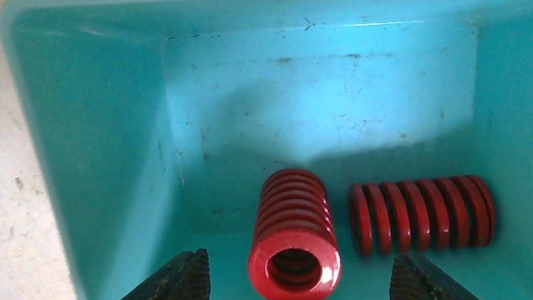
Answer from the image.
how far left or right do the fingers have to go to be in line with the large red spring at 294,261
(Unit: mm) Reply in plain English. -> 3 millimetres left.
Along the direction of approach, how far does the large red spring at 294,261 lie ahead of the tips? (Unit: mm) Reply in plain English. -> About 21 millimetres, forward only.
